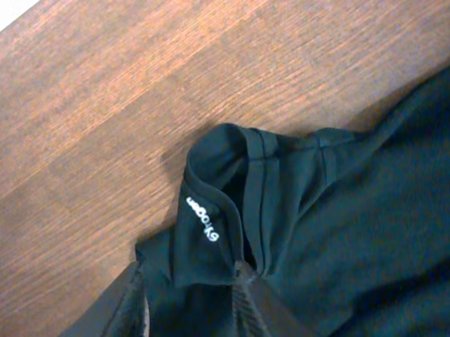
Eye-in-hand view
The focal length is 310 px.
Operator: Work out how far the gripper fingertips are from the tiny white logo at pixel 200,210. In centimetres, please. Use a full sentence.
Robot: Right now, the tiny white logo at pixel 200,210 is 16.4 centimetres from the gripper tips.
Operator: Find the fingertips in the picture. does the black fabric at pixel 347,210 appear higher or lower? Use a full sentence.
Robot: The black fabric at pixel 347,210 is higher in the picture.
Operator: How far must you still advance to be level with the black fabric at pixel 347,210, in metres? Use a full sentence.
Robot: Projected onto the approach axis, the distance from the fingertips to the black fabric at pixel 347,210 comes to 0.141 metres.
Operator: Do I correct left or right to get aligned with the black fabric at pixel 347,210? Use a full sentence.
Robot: With respect to the fingers, the black fabric at pixel 347,210 is located on the right.
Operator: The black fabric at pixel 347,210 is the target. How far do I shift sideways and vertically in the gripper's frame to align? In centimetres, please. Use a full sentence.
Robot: Aligning the claw with the black fabric at pixel 347,210 in the tool frame takes 13.0 centimetres right and 7.0 centimetres down.
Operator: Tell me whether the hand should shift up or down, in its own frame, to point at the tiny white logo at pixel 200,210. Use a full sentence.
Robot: In the end effector's frame, the vertical direction toward the tiny white logo at pixel 200,210 is down.
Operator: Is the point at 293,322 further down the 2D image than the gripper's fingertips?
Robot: Yes.
